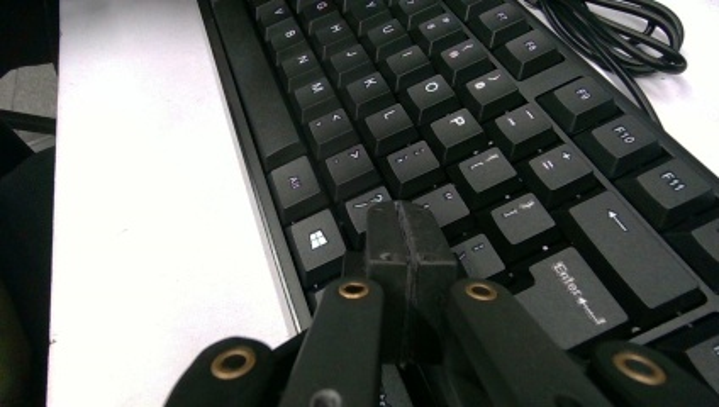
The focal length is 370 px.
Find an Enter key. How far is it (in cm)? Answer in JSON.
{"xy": [585, 287], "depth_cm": 9.5}
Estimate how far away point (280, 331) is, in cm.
12.1
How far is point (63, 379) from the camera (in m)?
0.129
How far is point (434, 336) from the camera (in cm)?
7.1
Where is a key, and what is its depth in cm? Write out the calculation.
Pixel: (441, 128)
Edge pixels: (433, 147), (478, 125)
Span in the image = √((478 - 433)² + (147 - 125)²) = 50 px
True span ≈ 1.7 cm
Depth = focal length × true span / span in the image = 370 × 1.7 / 50 = 12.6 cm
